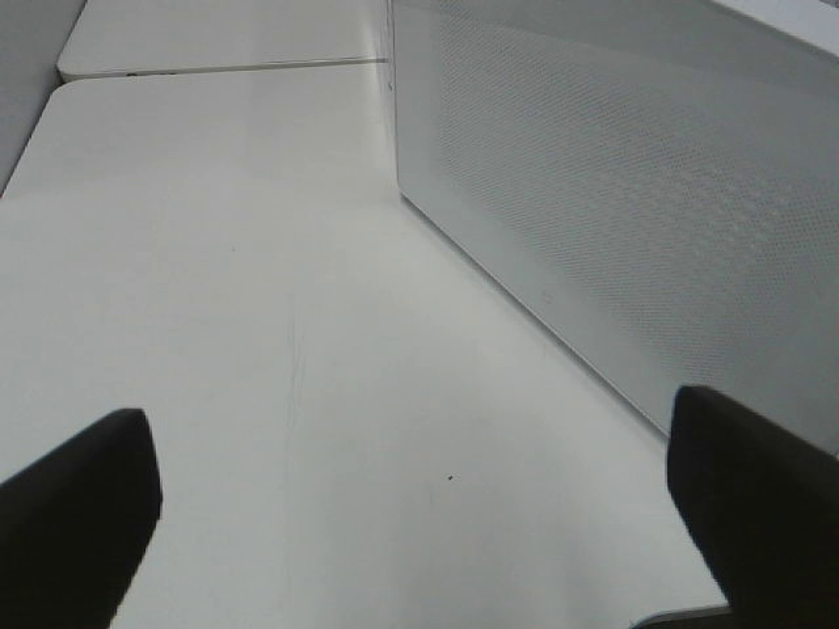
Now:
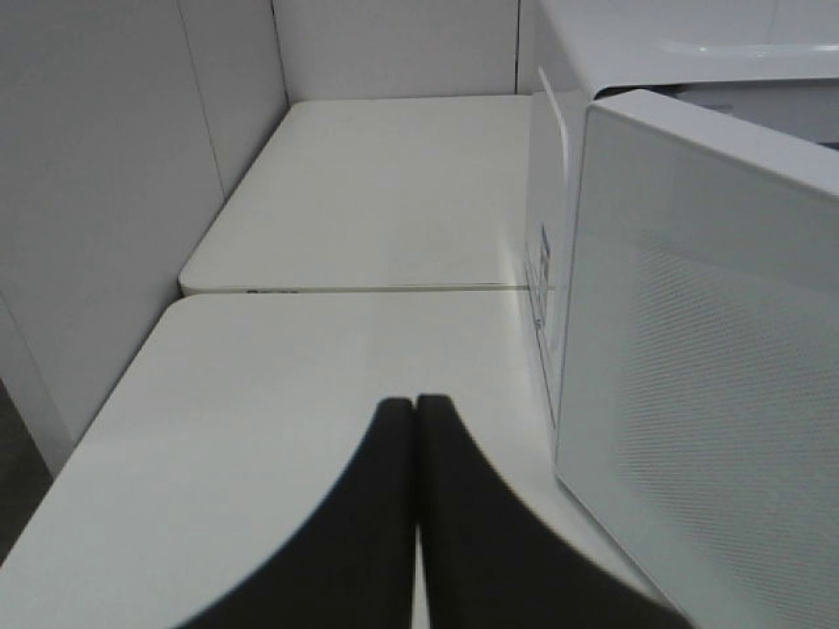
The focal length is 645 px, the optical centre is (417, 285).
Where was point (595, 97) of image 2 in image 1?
out of view
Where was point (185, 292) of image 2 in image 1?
[66, 79]
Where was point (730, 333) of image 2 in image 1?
[484, 40]
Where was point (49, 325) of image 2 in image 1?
out of view
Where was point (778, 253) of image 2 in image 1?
out of view
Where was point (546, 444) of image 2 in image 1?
[395, 176]
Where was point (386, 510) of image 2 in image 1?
on the gripper
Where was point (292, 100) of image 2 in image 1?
out of view
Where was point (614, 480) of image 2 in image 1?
[434, 181]
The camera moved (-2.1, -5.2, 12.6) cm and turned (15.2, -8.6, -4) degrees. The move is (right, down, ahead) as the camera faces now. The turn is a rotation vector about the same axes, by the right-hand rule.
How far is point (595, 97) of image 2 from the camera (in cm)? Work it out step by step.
Same point in image 1: out of view, so can't triangulate
Depth ≈ 29.2 cm
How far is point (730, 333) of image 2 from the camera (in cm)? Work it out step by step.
Same point in image 1: (484, 40)
Lens distortion: small
With the camera's turn undone = (484, 40) rotated by (-15.2, 8.6, 4) degrees = (588, 226)
Parallax in x = 588 - 730 = -142 px
Pixels from centre = 588 - 417 = 171 px
Depth = (focal length * move right - pixels from centre * move ahead) / parallax = (645 * (-2.1) - 171 * 12.6) / (-142) = (-1354.5 - 2154.6) / (-142) = -3509.1 / (-142) = 24.7 cm
